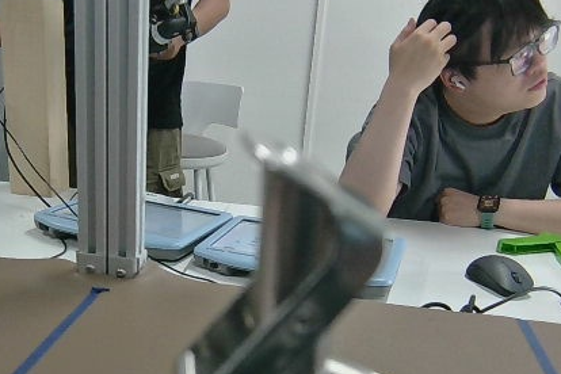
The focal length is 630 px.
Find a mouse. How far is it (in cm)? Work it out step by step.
Location: (500, 274)
Opposite edges: (473, 260), (529, 288)
Apparent size = sqrt((529 - 473)^2 + (288 - 260)^2) = 63 px
True size: about 9.1 cm
Distance from the camera = focal length * true size / apparent size = 630 * 9.1 / 63 = 91.0 cm
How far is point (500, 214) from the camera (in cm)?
120.7
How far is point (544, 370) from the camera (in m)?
0.507
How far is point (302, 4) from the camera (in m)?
2.315
